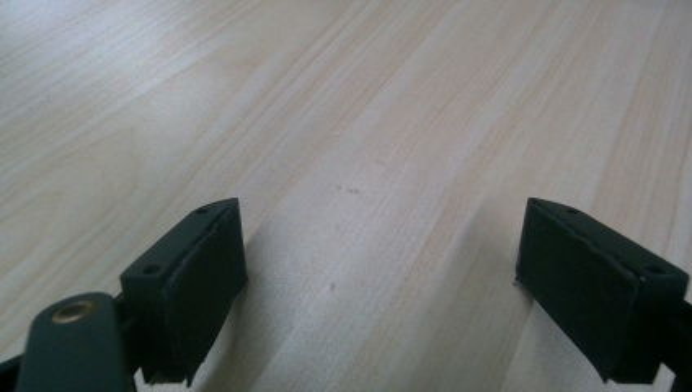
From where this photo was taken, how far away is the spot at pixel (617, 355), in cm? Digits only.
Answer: 6.3
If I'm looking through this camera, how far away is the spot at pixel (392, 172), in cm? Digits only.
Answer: 12.3
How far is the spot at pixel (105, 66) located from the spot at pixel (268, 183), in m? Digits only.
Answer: 0.092
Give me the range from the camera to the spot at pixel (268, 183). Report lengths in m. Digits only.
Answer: 0.120
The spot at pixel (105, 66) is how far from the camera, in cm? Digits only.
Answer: 14.5
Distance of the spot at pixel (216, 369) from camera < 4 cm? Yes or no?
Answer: no
